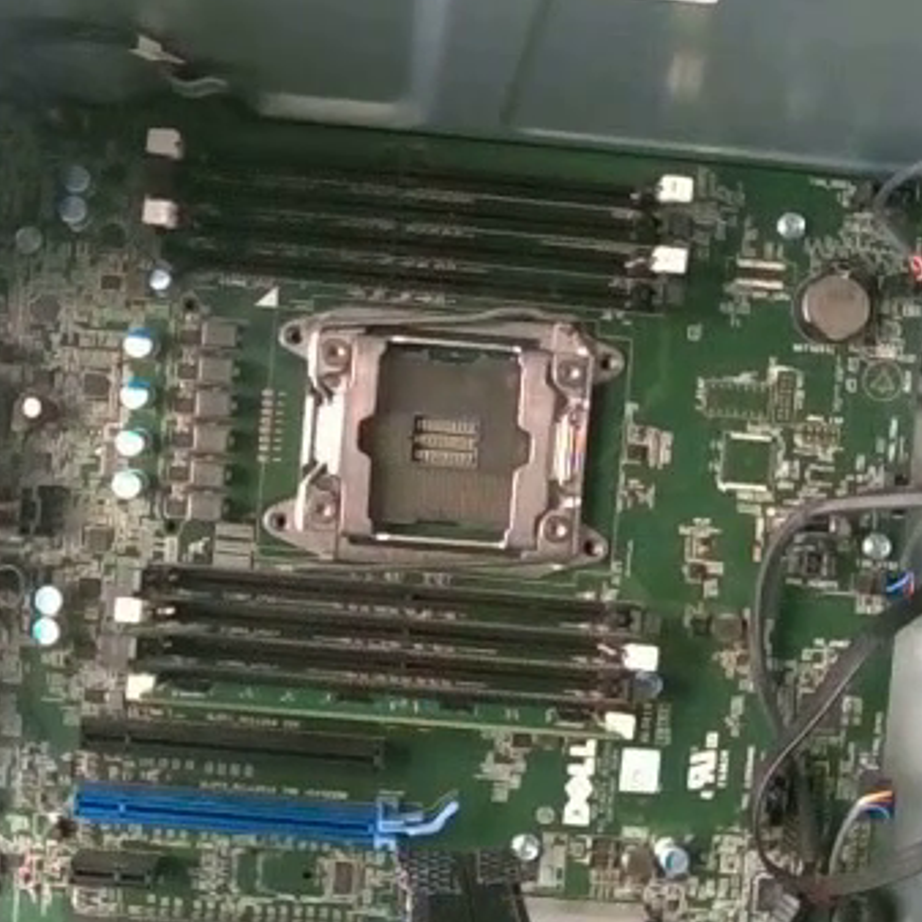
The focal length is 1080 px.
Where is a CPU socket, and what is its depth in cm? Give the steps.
Pixel: (445, 421)
Endpoints: (304, 432), (585, 442)
Size in the image = √((585 − 304)² + (442 − 432)²) = 281 px
Real size ≈ 8.5 cm
Depth = focal length × real size / size in the image = 1080 × 8.5 / 281 = 32.7 cm
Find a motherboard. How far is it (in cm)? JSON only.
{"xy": [377, 462], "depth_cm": 32.7}
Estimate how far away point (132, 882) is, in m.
0.324
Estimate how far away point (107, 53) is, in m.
0.282
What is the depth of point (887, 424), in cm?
33.2
